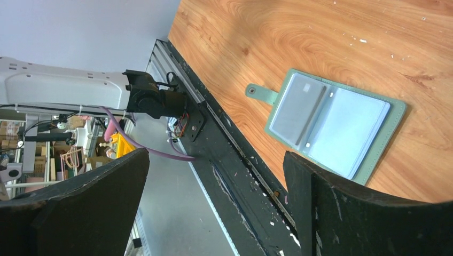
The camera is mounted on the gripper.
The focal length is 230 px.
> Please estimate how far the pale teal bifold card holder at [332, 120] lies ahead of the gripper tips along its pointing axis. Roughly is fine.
Approximately 0.10 m.
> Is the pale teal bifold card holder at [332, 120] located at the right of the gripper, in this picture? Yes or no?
Yes
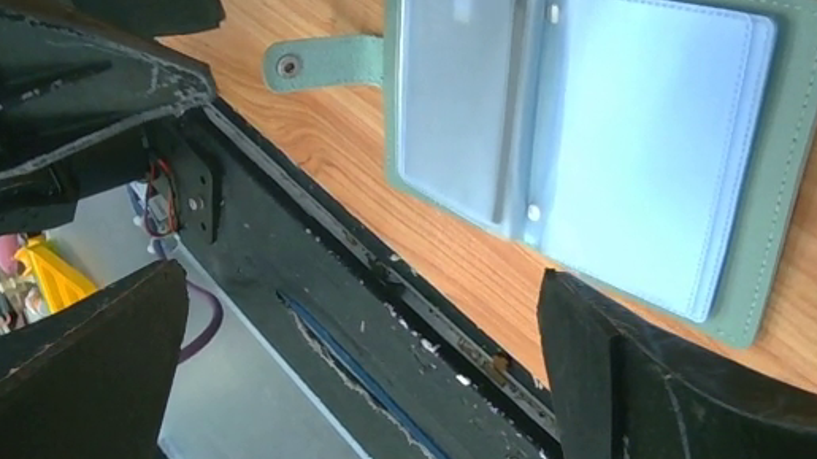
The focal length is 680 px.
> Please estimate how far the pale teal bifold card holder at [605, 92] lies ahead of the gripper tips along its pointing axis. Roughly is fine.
Approximately 0.07 m.
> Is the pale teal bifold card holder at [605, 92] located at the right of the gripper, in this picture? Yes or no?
Yes
